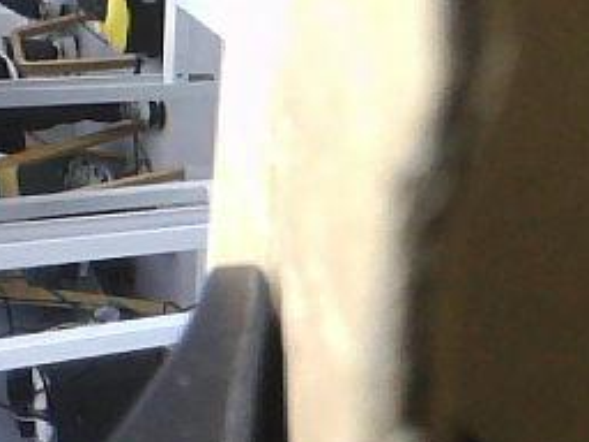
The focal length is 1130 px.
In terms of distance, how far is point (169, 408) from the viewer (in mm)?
90

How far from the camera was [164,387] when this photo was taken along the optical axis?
3.68 inches

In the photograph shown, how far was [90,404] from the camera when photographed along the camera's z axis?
89.80 inches

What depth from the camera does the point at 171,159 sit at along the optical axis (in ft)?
10.886
